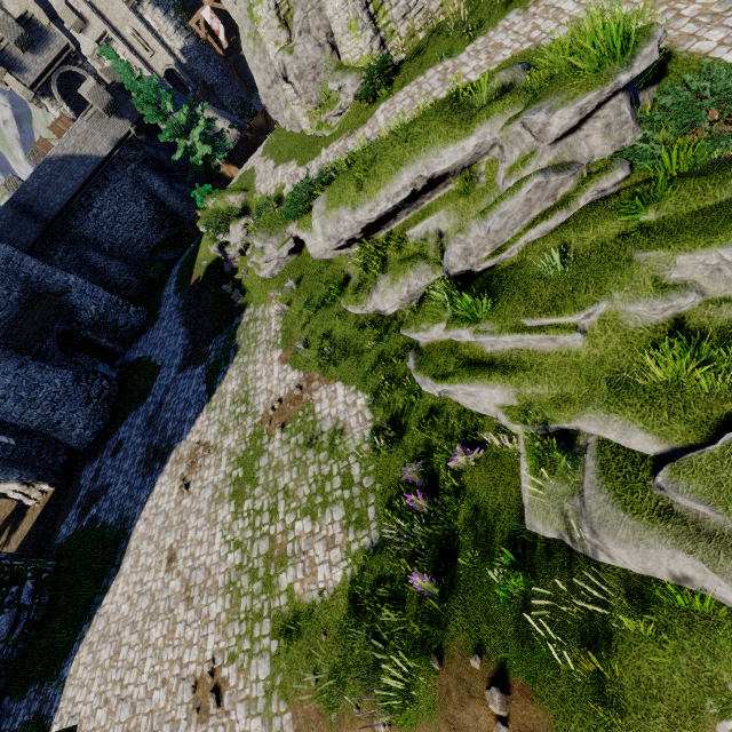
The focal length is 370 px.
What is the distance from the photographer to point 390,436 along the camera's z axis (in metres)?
10.2

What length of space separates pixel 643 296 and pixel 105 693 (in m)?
17.6

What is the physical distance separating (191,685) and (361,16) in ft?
76.1

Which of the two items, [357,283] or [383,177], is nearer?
[383,177]

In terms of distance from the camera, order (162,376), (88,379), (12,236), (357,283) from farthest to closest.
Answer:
(12,236)
(88,379)
(162,376)
(357,283)

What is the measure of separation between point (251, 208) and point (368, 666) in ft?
70.4

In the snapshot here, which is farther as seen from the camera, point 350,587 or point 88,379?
point 88,379

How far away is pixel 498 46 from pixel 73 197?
33.2 m

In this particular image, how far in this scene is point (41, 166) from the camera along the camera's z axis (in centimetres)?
2769

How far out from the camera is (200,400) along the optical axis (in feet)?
55.6

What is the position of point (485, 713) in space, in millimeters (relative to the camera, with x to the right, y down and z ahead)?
(1716, 4983, 5254)

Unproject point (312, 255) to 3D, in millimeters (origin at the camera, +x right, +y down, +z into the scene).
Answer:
(-2199, -4563, 15133)

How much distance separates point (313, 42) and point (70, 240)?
27064mm

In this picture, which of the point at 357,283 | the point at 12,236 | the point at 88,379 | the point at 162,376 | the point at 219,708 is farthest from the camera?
the point at 12,236

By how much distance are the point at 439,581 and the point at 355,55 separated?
19031 mm

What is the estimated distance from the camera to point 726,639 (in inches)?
154

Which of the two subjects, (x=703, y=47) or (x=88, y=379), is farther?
(x=88, y=379)

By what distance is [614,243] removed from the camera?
19.9ft

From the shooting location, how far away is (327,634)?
840 cm

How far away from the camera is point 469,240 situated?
303 inches

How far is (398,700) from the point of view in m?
6.34

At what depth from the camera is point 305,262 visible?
16.3 m

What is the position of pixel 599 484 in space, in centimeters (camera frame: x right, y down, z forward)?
(326, 165, 510)
